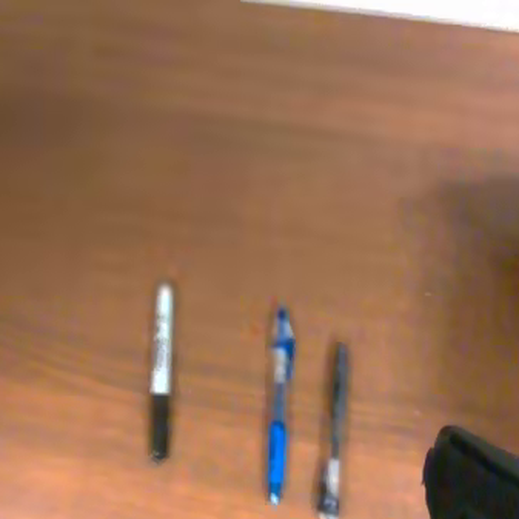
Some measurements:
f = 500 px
If x-coordinates increased from the right edge toward the left edge, would the blue pen located at (279,404) have a lower x-coordinate than the black marker located at (159,370)?
A: no B: yes
B: yes
If the blue pen located at (279,404) is nudged a bit to the left in the camera view, does the horizontal gap between it and the black marker located at (159,370) shrink?
A: no B: yes
B: yes
